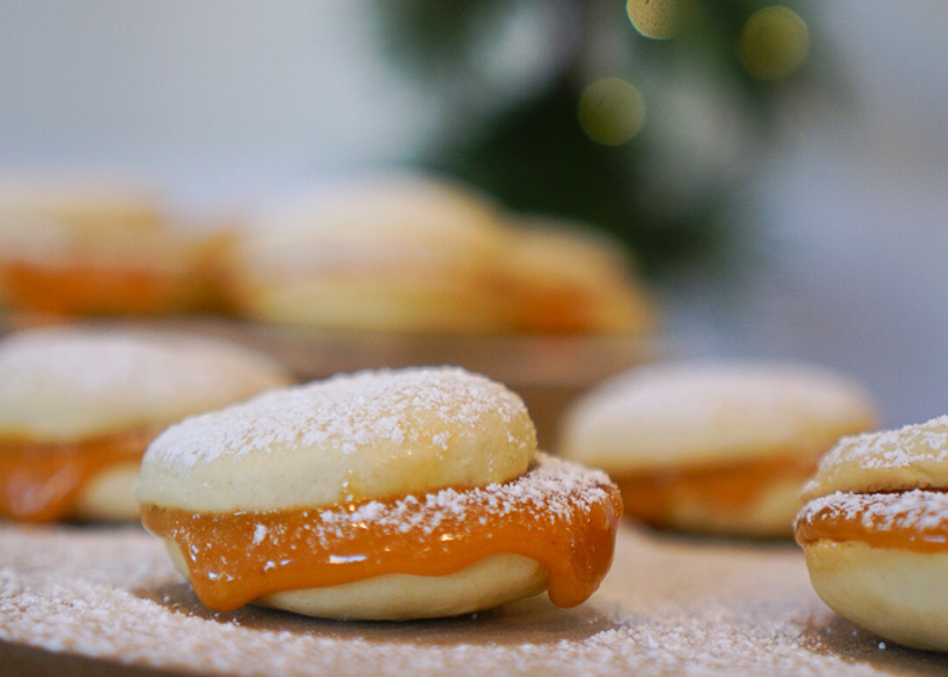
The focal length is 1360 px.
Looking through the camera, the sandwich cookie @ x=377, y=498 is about 17.2 cm away.
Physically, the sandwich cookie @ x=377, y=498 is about 6.2 cm in length.
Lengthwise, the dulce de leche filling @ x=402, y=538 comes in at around 5.9 cm.
